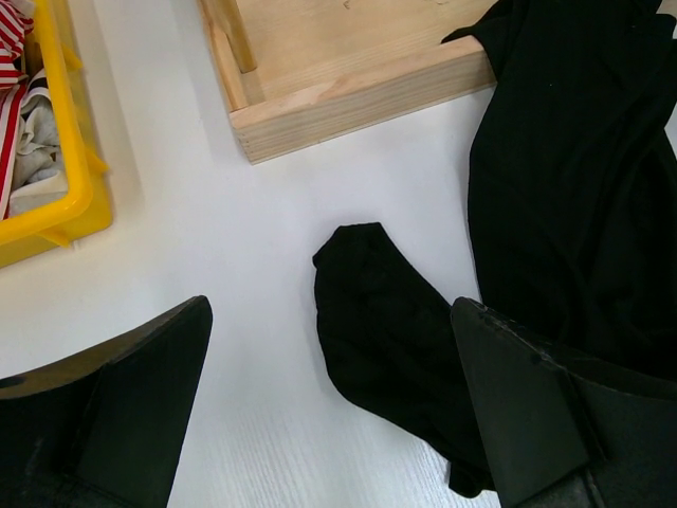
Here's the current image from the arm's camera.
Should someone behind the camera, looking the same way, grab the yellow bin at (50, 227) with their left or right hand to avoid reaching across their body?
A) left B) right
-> A
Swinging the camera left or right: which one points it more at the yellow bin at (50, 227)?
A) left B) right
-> A
